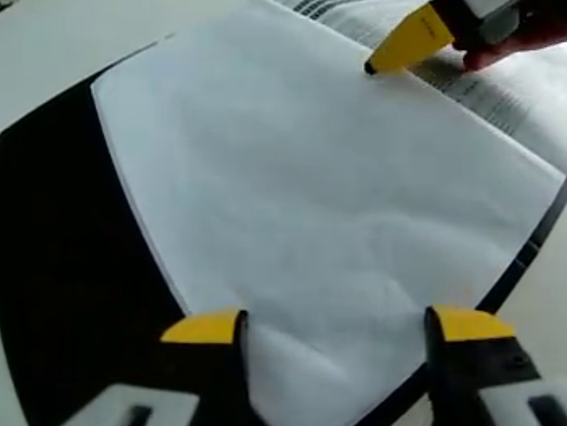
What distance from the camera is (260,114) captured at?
0.637 feet

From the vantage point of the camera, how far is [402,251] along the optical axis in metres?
0.139

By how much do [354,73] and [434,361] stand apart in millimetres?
179

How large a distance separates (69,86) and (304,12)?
0.733 ft

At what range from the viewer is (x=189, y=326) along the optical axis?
0.341 feet

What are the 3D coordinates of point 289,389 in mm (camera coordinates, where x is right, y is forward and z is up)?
(0, 115, -65)

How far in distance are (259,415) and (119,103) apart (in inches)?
8.53

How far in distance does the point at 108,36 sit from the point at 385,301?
14.30 inches

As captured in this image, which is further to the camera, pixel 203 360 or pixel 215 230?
pixel 215 230

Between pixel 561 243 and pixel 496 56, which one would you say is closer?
pixel 561 243

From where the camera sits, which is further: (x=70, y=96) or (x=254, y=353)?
(x=70, y=96)

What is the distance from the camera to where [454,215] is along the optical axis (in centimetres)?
14.3

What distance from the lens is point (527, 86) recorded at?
0.184 meters

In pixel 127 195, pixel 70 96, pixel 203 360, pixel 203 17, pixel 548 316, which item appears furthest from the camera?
pixel 203 17

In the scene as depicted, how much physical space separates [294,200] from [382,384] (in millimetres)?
90

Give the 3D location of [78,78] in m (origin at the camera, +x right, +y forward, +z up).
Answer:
(-0.192, 0.256, 0.110)

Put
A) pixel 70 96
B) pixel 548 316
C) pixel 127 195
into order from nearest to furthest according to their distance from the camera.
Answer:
1. pixel 548 316
2. pixel 127 195
3. pixel 70 96

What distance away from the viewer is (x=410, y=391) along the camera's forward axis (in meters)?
0.109

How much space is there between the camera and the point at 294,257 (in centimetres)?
14.4

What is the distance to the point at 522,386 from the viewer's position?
0.053 metres

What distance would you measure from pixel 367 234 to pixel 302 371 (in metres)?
0.064

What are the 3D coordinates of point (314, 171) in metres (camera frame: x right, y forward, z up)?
(0.015, 0.167, 0.020)

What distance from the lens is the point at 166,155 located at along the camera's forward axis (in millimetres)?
186
